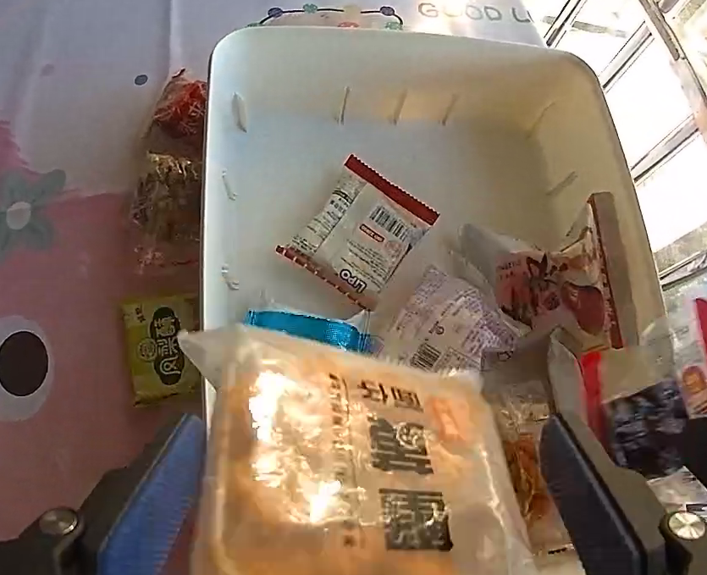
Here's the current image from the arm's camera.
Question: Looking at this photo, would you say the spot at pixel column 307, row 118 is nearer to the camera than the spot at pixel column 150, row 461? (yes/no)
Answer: No

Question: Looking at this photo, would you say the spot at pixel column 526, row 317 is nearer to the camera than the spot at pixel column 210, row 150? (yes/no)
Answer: No

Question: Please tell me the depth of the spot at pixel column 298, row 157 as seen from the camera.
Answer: Around 34.6 centimetres

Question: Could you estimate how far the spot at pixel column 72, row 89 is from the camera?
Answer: Around 34.5 centimetres

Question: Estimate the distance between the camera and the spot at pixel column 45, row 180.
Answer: Around 32.0 centimetres

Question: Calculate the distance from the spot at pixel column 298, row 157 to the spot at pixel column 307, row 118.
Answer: Around 3.0 centimetres

